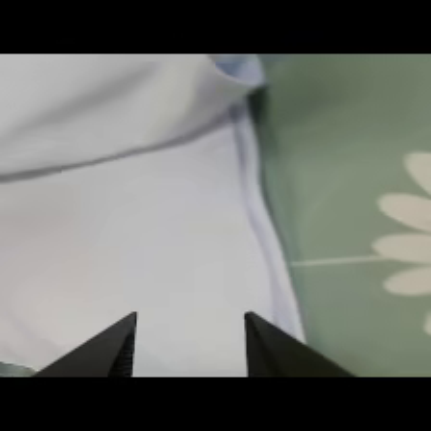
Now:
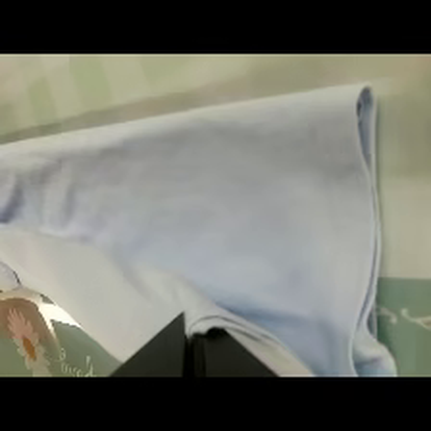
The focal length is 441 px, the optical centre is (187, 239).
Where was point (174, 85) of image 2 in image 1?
out of view
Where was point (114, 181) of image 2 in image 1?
out of view
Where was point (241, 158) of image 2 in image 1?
out of view
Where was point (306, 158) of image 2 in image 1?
out of view
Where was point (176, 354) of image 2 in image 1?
on the gripper
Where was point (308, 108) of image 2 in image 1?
out of view
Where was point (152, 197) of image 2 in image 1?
out of view
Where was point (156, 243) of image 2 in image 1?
out of view
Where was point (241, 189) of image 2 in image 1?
out of view
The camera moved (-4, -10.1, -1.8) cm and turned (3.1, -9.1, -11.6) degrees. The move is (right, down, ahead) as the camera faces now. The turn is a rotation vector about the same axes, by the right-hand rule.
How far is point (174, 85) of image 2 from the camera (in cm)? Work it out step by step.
Match in image 1: out of view, so can't triangulate
Estimated depth ~ 26.1 cm
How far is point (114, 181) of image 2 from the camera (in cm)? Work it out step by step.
Match in image 1: out of view, so can't triangulate
Estimated depth ~ 31.1 cm
